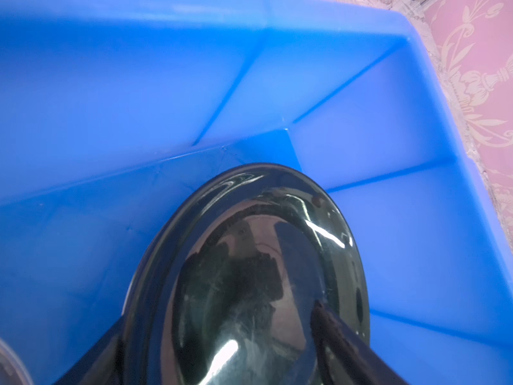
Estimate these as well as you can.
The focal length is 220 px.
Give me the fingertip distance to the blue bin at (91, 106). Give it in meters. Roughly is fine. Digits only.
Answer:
0.09
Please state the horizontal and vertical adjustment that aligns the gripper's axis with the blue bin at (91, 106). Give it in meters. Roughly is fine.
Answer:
0.04 left, then 0.08 up
